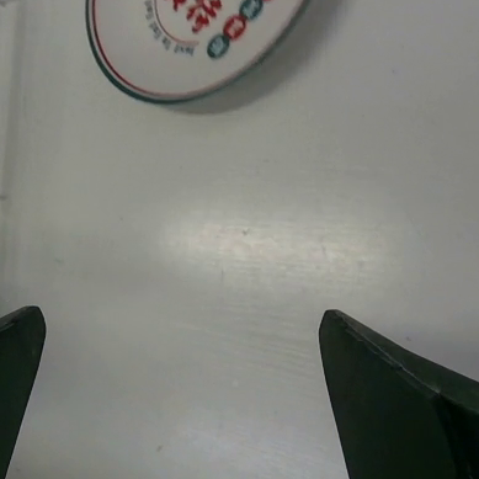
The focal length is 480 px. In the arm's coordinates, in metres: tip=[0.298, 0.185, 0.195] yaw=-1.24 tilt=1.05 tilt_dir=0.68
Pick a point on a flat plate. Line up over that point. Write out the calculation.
Flat plate: at (187, 17)
Spot straight below the gripper: (330, 316)
Gap right in the image ≈ -0.088 m
Gap up in the image ≈ 0.212 m
Image right, in the arm's axes = (cos(yaw), sin(yaw)) = (cos(-1.24), sin(-1.24)) = (0.325, -0.946)
Image up, in the arm's axes = (-sin(yaw), cos(yaw)) = (0.946, 0.325)
Move = gap right × image right + gap up × image up = -0.088 × (0.325, -0.946) + 0.212 × (0.946, 0.325) = (0.172, 0.152) m
New position = tip + move = (0.298, 0.185) + (0.172, 0.152) = (0.470, 0.337) m
Length of the move = √(0.172² + 0.152²) = 0.230 m
Lined up to begin with (within 0.02 m)? 0.230 ≥ 0.02, so no
